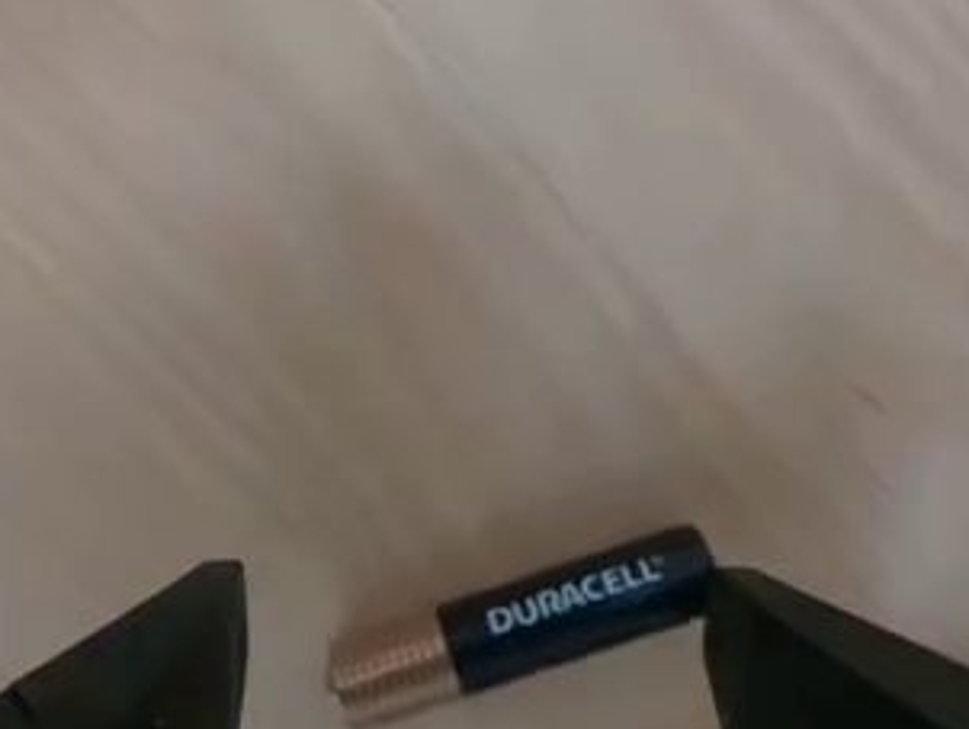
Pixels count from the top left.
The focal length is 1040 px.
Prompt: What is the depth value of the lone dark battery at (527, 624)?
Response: About 112 millimetres

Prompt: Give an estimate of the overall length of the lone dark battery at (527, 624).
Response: About 44 millimetres

